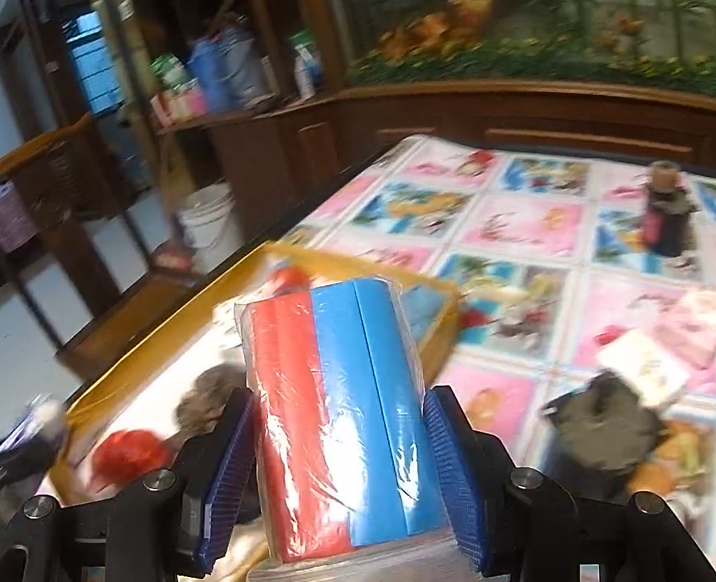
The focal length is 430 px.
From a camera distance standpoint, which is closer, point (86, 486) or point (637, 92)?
point (86, 486)

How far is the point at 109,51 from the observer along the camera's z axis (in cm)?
183.5

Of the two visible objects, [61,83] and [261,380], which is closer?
[261,380]

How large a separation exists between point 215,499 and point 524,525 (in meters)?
0.058

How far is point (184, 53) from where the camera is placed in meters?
1.902

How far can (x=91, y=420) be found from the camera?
321mm

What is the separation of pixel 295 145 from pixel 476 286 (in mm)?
1346

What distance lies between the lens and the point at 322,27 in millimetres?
1368

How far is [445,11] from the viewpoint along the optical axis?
1.160 meters

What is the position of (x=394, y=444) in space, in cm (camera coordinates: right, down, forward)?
(1.0, 4.2, 11.5)

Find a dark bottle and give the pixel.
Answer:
(667, 218)

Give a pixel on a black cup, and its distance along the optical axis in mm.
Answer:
[608,438], 193 mm

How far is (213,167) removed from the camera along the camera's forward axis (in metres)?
2.102

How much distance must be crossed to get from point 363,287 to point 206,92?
6.076 feet

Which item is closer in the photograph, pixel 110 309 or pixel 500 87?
pixel 110 309

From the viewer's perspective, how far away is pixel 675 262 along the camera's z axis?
0.366 m

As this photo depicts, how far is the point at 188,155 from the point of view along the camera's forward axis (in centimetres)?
201.7

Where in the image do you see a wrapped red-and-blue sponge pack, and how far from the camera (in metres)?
[342, 424], 0.118 metres

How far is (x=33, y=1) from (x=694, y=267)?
410.9 centimetres

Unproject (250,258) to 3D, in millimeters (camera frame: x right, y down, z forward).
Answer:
(-114, -35, 453)
